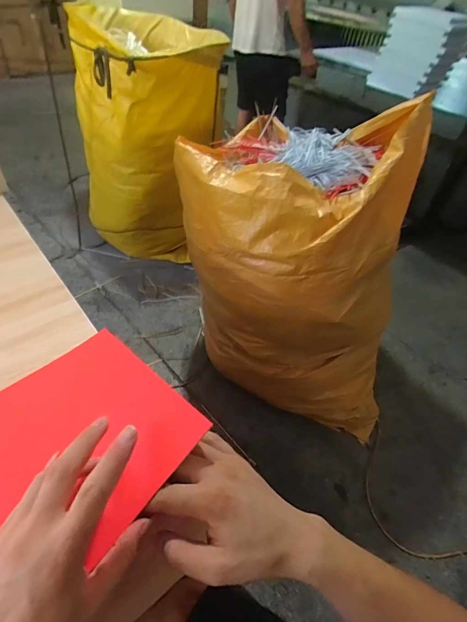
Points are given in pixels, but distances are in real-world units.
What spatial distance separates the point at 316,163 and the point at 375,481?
1099 millimetres

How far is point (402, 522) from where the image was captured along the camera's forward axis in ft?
3.883

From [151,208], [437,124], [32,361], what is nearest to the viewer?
[32,361]

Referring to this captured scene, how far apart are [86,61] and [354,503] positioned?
1990mm

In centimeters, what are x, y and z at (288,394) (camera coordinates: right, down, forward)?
(20.8, 31.9, 133.2)

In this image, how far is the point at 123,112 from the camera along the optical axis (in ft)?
4.674

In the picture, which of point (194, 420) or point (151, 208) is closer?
point (194, 420)

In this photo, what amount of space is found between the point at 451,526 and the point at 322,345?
790 millimetres

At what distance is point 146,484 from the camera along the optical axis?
302mm

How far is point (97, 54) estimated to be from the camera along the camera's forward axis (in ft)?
4.145

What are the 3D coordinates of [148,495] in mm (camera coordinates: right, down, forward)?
(-72, 156, 295)

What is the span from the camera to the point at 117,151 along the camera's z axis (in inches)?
60.47

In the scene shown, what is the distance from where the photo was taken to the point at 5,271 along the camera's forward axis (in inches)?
26.39

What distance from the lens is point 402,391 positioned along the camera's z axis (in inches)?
61.34

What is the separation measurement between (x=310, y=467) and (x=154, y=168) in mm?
1388

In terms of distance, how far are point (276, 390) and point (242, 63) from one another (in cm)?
201.2

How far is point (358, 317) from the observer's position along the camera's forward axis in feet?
3.826

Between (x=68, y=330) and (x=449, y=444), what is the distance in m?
1.571

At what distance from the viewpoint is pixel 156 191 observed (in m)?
1.668

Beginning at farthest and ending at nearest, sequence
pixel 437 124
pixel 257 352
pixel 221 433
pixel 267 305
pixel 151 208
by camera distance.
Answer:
pixel 437 124, pixel 151 208, pixel 221 433, pixel 257 352, pixel 267 305

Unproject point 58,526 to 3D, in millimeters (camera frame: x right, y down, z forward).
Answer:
(-118, 146, 235)

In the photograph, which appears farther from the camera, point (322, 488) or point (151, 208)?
point (151, 208)

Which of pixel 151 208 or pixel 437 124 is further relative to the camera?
pixel 437 124
